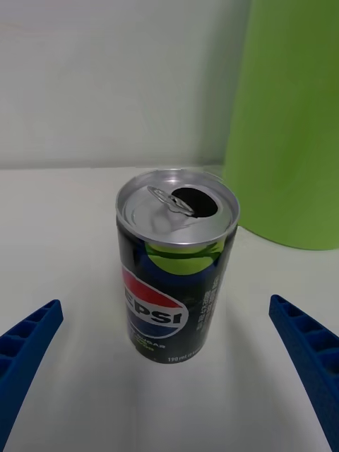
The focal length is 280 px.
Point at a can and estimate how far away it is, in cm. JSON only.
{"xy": [176, 244], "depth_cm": 9.8}
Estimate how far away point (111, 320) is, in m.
0.18
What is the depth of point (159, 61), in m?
0.28
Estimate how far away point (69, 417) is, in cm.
13.9
